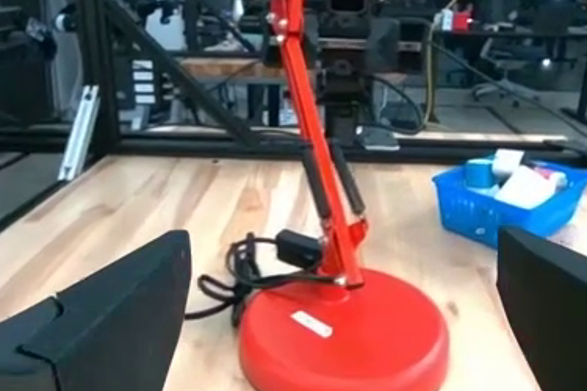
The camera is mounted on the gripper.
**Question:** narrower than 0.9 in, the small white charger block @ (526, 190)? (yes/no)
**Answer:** no

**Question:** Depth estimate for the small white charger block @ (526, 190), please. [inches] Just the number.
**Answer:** 19.6

